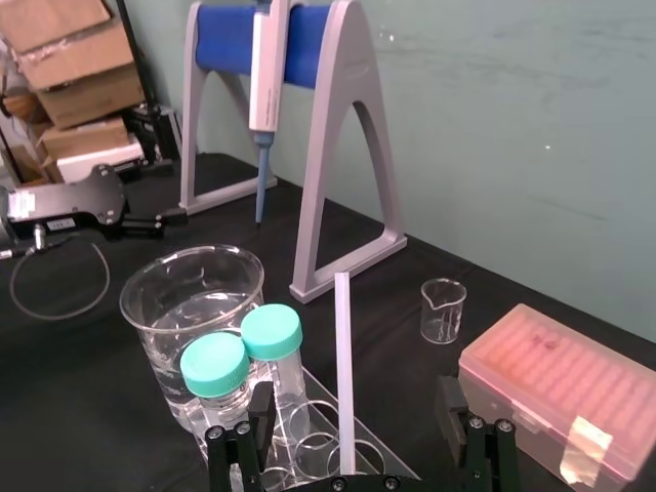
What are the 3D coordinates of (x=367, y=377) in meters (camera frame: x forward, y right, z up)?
(0.349, 0.031, -0.108)

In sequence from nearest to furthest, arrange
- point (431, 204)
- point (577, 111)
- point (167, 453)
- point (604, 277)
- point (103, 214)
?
1. point (167, 453)
2. point (103, 214)
3. point (577, 111)
4. point (604, 277)
5. point (431, 204)

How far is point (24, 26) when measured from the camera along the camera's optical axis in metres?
1.38

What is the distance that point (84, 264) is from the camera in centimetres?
51.6

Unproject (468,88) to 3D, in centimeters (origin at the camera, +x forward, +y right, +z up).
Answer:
(66.7, 22.7, 27.2)

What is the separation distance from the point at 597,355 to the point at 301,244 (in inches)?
10.44

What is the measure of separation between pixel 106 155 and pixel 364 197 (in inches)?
44.36

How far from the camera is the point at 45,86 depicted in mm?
1426

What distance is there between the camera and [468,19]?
2.038 ft

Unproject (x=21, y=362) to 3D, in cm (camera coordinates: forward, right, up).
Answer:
(38.1, -29.7, -10.5)

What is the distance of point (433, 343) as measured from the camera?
1.230 ft

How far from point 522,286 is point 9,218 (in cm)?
50.2

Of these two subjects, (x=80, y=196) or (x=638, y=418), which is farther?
(x=80, y=196)

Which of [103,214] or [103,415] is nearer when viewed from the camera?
[103,415]

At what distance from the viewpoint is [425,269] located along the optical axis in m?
0.47

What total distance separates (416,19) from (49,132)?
1.52 metres

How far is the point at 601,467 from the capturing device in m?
0.23

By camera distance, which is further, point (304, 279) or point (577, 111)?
point (577, 111)

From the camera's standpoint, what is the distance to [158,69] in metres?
1.62

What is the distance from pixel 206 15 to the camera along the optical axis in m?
0.49

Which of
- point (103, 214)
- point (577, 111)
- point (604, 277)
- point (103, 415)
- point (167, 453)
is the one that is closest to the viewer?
point (167, 453)

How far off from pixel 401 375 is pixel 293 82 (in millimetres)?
291

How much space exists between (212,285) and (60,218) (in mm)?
173
